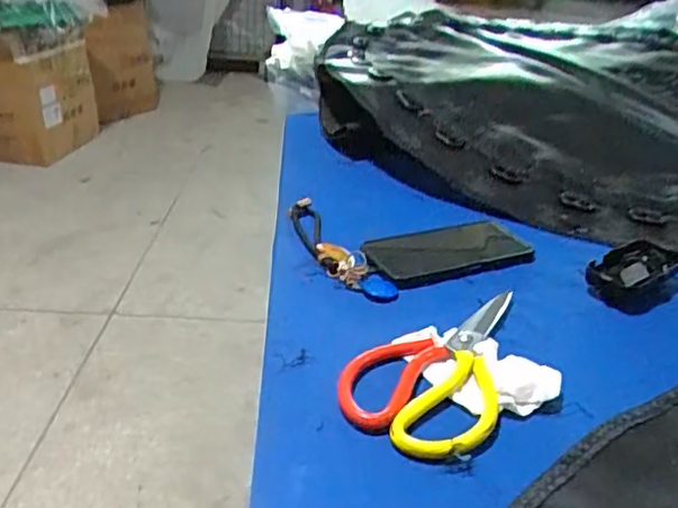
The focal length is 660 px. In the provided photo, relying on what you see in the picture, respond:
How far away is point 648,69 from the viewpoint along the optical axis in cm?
123.9

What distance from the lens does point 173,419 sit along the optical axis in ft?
4.788

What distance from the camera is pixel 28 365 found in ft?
5.152

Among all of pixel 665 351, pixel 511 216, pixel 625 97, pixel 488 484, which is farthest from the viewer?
pixel 625 97

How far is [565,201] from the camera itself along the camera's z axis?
0.787 meters

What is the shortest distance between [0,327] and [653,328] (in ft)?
5.214

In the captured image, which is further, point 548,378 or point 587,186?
point 587,186

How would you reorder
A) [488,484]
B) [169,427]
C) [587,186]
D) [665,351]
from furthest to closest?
[169,427]
[587,186]
[665,351]
[488,484]

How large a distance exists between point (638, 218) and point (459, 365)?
1.318 ft

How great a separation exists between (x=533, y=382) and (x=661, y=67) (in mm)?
1014

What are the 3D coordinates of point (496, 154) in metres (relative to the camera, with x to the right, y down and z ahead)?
(0.201, -0.127, 0.840)

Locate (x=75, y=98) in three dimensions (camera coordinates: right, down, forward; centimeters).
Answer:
(-105.7, -62.6, 263.9)

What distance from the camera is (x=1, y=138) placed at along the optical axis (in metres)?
2.565

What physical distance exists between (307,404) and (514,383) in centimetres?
14.9

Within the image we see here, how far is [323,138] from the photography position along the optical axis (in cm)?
97.4

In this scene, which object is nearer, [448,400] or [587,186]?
[448,400]

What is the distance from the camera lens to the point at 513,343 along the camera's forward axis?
1.756ft

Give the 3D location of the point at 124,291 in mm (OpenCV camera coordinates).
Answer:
(-644, 113, 1971)

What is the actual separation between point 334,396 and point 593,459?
174 mm

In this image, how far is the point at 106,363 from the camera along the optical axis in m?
1.594

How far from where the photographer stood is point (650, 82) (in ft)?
3.830

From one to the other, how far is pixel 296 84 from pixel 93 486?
856mm

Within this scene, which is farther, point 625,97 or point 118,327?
point 118,327
